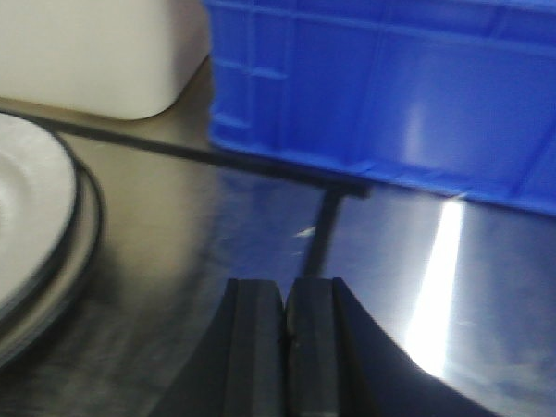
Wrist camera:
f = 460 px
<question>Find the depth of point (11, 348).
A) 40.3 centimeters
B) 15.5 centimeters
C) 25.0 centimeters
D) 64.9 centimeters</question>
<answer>C)</answer>
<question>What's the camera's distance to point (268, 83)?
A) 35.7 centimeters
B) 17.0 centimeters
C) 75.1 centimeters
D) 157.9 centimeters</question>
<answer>A)</answer>
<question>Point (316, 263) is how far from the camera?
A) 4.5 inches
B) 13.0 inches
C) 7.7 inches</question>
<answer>B)</answer>
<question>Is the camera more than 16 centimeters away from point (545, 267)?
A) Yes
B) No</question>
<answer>A)</answer>
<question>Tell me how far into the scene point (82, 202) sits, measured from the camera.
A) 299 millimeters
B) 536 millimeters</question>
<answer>A)</answer>
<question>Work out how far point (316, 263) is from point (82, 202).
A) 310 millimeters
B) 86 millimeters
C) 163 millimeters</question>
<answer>C)</answer>
